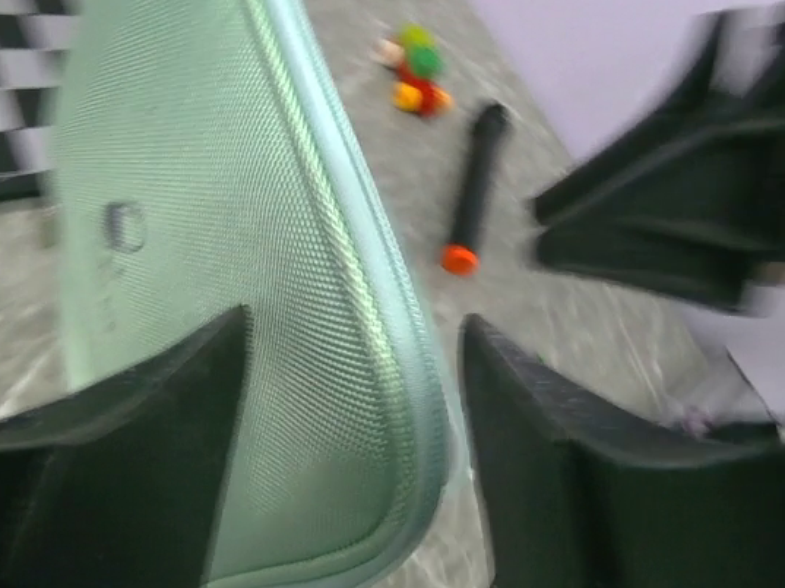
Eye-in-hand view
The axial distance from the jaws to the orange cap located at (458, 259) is 11 in.
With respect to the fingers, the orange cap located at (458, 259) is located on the right.
